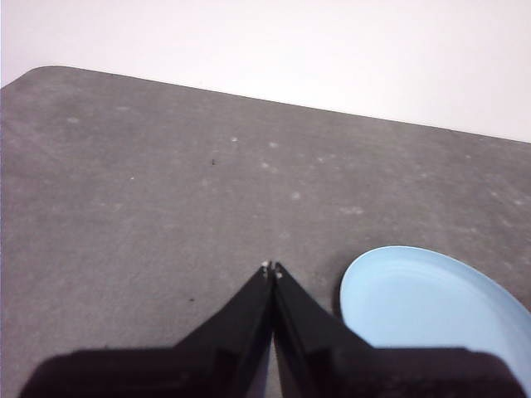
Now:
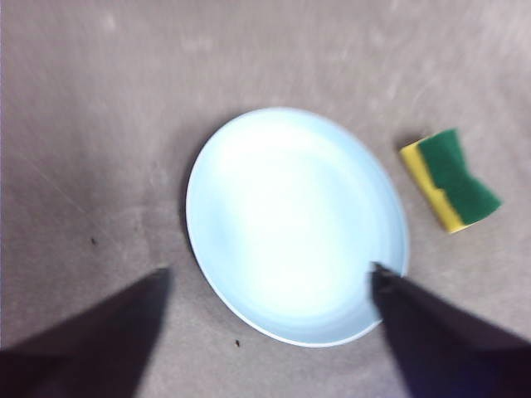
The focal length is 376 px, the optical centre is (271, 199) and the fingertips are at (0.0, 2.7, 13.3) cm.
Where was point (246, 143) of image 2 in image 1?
[388, 267]
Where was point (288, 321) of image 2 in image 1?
out of view
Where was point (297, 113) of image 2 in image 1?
[433, 252]
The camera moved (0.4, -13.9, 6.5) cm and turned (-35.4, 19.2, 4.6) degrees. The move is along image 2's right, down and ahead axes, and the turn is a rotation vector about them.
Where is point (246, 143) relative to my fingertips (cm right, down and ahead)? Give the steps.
Same point in image 1: (388, 267)
Lens distortion: small
With the camera's turn undone = (388, 267) rotated by (35.4, -19.2, -4.6) degrees = (254, 18)
Disparity in y = 18 - 143 = -125 px
Pixels from centre = 18 - 199 = -181 px
Depth = (focal length · move down - pixels from centre · move ahead) / disparity = (376 · (-13.9) - (-181) · 6.5) / (-125) = (-5226.4 - (-1176.5)) / (-125) = -4049.9 / (-125) = 32.4 cm
Right of the camera = (x - centre x) · depth / focal length = (246 - 271) · 32.4 / 376 = -2.2 cm
Down from the camera = (y - centre y) · depth / focal length = (143 - 199) · 32.4 / 376 = -4.8 cm
Offset = (right, down, depth) - fingertips = (-2.2, -4.8, 32.4) - (0.0, 2.7, 13.3) = (-2.2, -7.5, 19.1) cm
Would closing now pinch that exact spot? no
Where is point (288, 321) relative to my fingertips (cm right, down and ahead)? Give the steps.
Same point in image 1: out of view, so can't triangulate
Depth by eye ≈ 28.6 cm
Right of the camera = (x - centre x) · depth / focal length = (288 - 271) · 28.6 / 376 = 1.3 cm
Down from the camera = (y - centre y) · depth / focal length = (321 - 199) · 28.6 / 376 = 9.3 cm
Offset = (right, down, depth) - fingertips = (1.3, 9.3, 28.6) - (0.0, 2.7, 13.3) = (1.3, 6.6, 15.3) cm
Would closing now pinch that exact spot? no
